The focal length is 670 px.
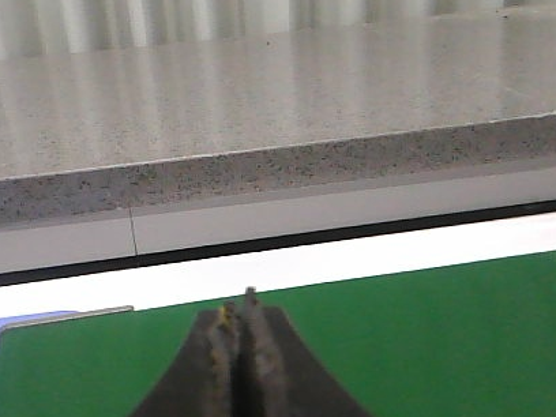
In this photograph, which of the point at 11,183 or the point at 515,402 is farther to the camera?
the point at 11,183

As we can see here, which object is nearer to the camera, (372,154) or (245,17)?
(372,154)

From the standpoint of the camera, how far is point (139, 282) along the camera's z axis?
0.548 meters

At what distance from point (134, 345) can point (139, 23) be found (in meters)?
0.779

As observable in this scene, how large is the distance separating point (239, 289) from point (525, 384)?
0.262 meters

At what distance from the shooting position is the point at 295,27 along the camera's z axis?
1076mm

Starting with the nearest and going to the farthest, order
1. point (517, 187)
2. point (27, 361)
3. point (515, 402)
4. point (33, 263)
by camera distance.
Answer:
point (515, 402), point (27, 361), point (33, 263), point (517, 187)

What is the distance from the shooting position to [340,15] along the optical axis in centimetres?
108.1

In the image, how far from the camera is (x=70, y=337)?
35.9 cm

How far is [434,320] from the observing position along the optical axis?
0.358 metres

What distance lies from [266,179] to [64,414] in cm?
30.0

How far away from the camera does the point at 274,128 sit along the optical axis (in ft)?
1.982

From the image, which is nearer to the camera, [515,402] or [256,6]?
[515,402]

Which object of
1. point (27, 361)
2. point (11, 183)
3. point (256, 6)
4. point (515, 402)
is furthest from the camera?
point (256, 6)

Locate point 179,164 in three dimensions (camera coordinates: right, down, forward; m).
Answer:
(-0.081, -0.036, 0.544)

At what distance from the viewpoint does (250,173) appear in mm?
561

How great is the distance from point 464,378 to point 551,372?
0.127ft

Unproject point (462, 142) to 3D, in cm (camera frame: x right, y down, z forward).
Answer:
(15.8, -5.7, 58.8)

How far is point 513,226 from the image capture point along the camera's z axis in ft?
1.954

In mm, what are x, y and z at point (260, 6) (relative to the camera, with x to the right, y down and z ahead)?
(-27, -319, 1050)

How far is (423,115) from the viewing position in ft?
2.005

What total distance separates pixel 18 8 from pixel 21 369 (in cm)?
80.8

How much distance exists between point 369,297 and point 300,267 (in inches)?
7.07
